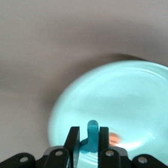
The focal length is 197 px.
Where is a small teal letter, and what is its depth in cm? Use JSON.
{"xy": [91, 134], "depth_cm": 14.7}
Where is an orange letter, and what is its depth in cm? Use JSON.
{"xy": [114, 138], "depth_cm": 28.7}
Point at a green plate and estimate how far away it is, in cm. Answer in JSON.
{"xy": [157, 92], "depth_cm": 26.7}
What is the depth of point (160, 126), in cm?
29.2
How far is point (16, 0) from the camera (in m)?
0.207
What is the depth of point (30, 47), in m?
0.228
